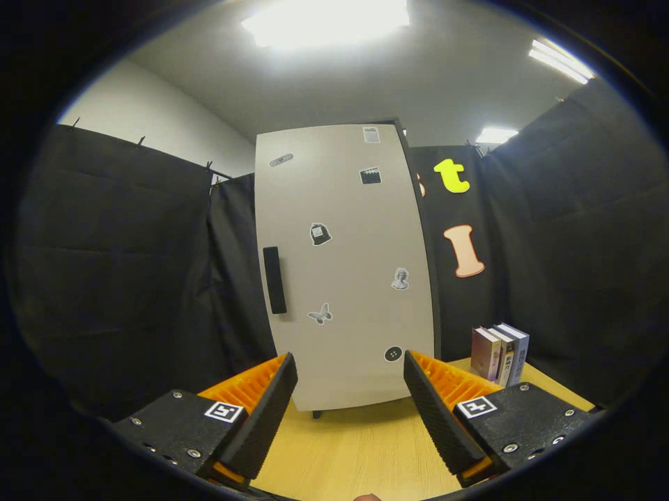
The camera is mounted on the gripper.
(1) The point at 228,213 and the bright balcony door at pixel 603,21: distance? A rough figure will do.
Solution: not visible
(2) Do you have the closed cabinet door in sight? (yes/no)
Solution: yes
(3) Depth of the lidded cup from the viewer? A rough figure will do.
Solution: not visible
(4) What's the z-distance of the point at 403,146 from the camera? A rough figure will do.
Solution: 15 inches
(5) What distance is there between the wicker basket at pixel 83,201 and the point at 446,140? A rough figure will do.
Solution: no wicker basket visible
